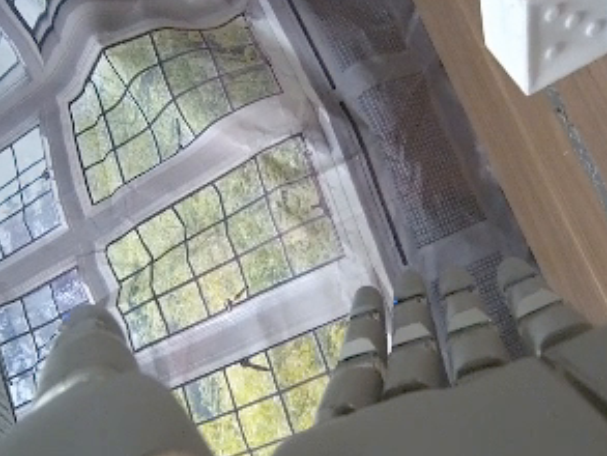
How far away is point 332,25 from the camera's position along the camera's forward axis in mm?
674

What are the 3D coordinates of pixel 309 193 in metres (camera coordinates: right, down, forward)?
(0.010, -0.038, 0.603)

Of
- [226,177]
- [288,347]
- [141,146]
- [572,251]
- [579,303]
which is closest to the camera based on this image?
[572,251]

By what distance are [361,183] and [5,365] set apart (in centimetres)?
65.5

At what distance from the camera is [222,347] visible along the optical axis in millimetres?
622

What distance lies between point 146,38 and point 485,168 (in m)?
0.501

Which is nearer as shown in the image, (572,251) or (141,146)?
(572,251)

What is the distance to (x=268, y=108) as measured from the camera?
63.4 cm

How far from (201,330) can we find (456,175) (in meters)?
0.394

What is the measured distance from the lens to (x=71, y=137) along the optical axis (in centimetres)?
76.8

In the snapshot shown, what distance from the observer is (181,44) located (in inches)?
27.22

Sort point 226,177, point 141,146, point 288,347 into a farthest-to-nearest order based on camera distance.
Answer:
point 141,146
point 226,177
point 288,347

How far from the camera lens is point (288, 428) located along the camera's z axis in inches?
22.72

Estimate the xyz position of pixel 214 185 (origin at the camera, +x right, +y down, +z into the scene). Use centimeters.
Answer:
(-12.0, -5.0, 64.9)

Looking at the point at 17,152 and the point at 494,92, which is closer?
the point at 494,92

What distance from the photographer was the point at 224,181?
644mm

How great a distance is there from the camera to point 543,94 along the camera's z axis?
1.206 feet

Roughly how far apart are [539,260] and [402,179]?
0.628 feet

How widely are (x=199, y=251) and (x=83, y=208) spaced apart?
22.2 centimetres

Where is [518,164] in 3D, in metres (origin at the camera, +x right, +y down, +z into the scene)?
(0.234, -0.061, 0.494)

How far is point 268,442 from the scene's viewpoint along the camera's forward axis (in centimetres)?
58.4

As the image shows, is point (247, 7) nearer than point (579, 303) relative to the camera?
No

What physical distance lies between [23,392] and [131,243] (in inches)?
12.14
